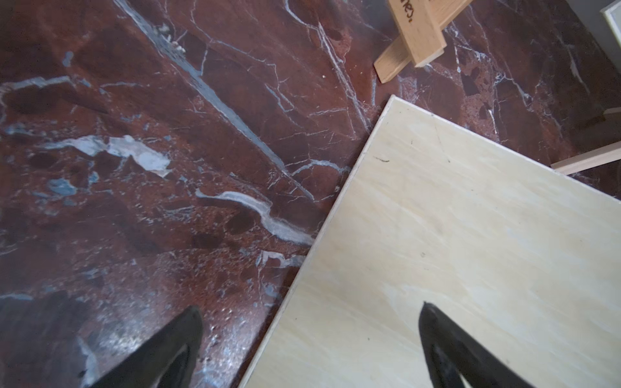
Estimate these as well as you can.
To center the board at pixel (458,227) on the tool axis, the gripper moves 13.4cm to the right and 2.6cm down.
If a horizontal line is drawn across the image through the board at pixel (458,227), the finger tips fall below it.
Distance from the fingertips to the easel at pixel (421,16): 17.9cm.
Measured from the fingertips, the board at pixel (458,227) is 16.9cm away.
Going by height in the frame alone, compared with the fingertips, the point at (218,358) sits lower.
